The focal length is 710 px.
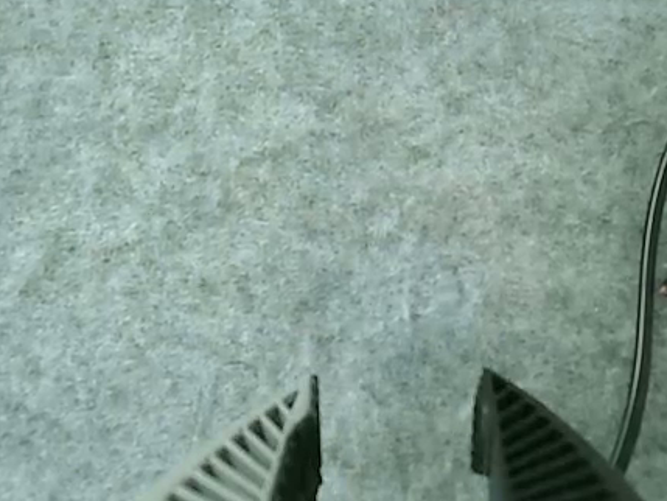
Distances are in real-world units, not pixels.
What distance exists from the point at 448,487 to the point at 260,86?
106mm

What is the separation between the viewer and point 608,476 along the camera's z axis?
3.60 inches

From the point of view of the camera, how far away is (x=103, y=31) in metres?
0.19

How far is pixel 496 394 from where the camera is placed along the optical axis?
4.51 inches

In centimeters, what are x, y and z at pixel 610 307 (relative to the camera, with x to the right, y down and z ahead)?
(6.2, 1.3, 15.4)

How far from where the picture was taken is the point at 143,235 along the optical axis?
6.79 inches

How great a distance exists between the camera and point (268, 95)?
17.9 cm

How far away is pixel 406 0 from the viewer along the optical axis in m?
0.18

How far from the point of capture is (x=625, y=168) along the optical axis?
0.16m

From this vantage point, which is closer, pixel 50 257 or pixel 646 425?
pixel 646 425

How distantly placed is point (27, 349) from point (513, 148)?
0.404ft

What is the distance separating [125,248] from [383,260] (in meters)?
0.06

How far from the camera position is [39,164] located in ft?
0.60

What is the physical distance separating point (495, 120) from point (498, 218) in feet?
0.08

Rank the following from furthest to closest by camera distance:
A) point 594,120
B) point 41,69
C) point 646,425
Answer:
1. point 41,69
2. point 594,120
3. point 646,425

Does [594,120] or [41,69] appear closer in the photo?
[594,120]

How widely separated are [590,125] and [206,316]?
0.333 feet

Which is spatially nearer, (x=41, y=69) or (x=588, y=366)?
(x=588, y=366)

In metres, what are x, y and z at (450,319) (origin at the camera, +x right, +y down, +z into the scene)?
(0.026, 0.016, 0.158)

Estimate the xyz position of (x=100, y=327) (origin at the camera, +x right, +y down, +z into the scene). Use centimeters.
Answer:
(-5.4, 1.8, 16.7)

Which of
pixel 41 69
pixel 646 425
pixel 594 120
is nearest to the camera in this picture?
pixel 646 425

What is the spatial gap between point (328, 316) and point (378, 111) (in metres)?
0.05

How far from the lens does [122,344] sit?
165 mm
